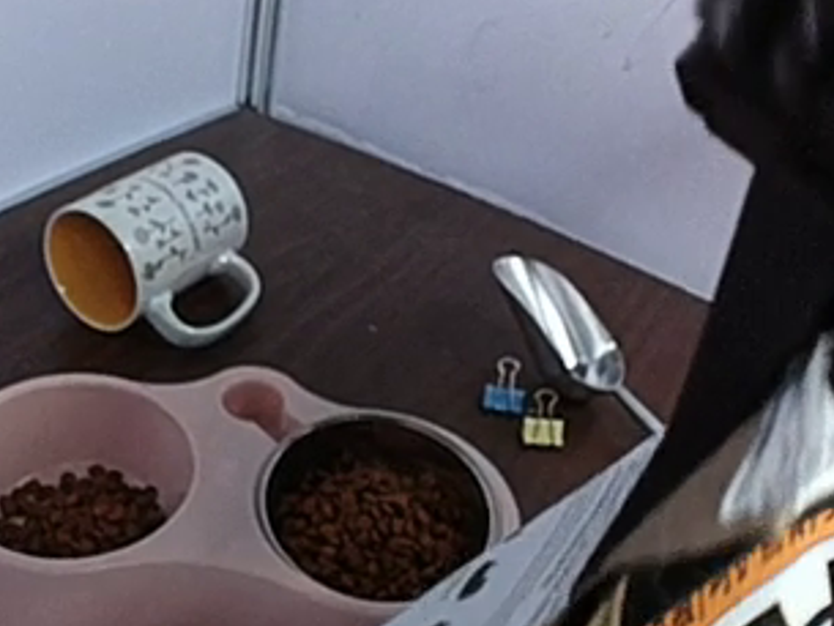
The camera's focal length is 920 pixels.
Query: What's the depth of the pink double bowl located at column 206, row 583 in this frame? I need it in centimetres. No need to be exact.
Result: About 40 centimetres.
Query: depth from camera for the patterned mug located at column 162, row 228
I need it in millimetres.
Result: About 562 millimetres.
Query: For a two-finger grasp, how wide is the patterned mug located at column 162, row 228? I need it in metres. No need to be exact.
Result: About 0.13 metres.
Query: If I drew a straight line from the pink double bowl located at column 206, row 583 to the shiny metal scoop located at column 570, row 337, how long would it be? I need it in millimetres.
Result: About 303 millimetres.
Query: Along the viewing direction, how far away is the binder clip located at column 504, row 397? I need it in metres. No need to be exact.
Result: About 0.59 metres.
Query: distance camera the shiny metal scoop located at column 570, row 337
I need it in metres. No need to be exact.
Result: About 0.59 metres.
